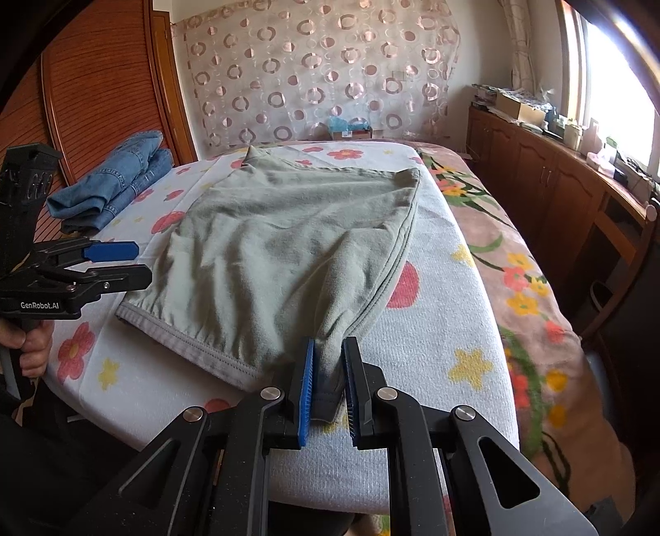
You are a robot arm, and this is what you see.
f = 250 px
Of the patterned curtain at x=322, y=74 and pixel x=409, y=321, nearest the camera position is pixel x=409, y=321.
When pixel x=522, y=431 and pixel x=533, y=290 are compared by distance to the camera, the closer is pixel x=522, y=431.
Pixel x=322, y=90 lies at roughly 1.591 metres from the camera.
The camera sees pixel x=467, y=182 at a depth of 0.875 metres.
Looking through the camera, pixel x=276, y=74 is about 1.501 metres away.
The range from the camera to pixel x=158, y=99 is 0.876 metres.
